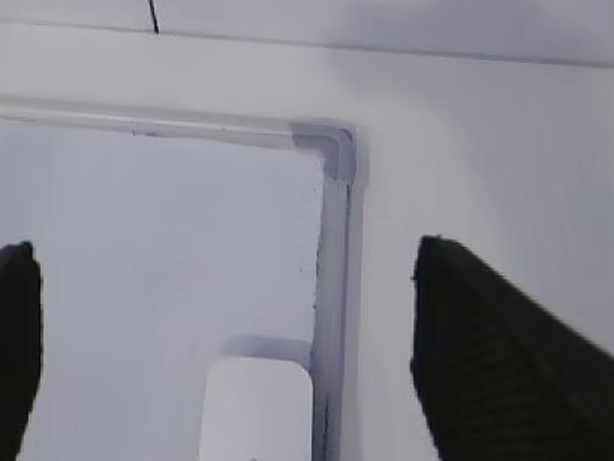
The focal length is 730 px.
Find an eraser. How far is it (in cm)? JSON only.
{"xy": [255, 437], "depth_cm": 40.8}
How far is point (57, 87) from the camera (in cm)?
58.8
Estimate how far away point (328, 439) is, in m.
0.434
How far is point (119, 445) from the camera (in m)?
0.437
